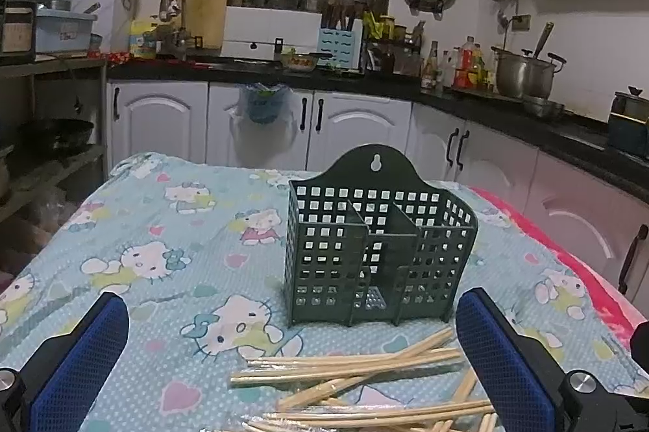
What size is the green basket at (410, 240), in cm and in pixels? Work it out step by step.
Actual size ~ 17.6 cm
Edges: (380, 145), (380, 320)
Apparent size = 320 - 145 = 175 px
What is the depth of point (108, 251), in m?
0.450
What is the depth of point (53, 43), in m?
1.094
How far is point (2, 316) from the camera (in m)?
0.300
